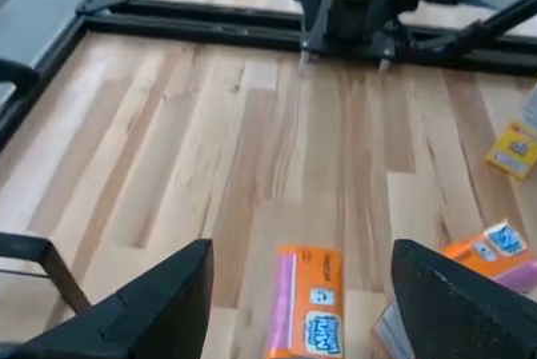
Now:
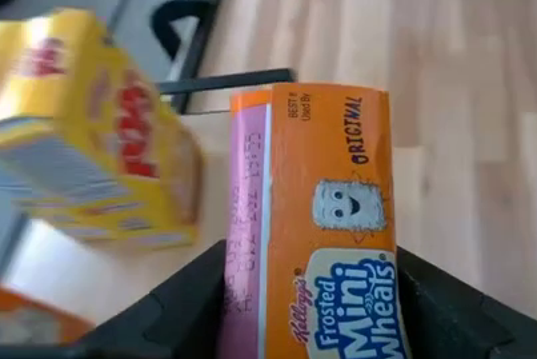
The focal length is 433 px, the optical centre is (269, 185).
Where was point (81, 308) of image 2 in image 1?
out of view
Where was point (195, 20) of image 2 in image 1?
[13, 88]
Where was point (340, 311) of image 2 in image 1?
moved
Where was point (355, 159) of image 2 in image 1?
moved
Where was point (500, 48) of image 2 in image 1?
[335, 208]
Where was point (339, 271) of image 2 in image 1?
moved
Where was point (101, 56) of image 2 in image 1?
out of view
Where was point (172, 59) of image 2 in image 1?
out of view
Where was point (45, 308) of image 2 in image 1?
out of view
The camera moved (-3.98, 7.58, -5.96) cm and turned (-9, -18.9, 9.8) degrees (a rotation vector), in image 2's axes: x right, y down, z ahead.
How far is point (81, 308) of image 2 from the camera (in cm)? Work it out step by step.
Match in image 1: out of view, so can't triangulate
Estimated depth ≈ 26.5 cm
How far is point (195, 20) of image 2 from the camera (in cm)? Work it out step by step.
Match in image 1: (13, 88)
Lens distortion: small
With the camera's turn undone = (13, 88) rotated by (9, 18.9, -9.8) degrees = (157, 61)
Disparity in y = 61 − 20 = 41 px
Pixels from centre = 61 − 185 = -124 px
Depth = (focal length × move down − pixels from centre × move ahead) ÷ disparity = (433 × 7.58 − (-124) × (-5.96)) ÷ 41 = (3282.14 − 739.04) ÷ 41 = 2543.1 ÷ 41 = 62.0 cm
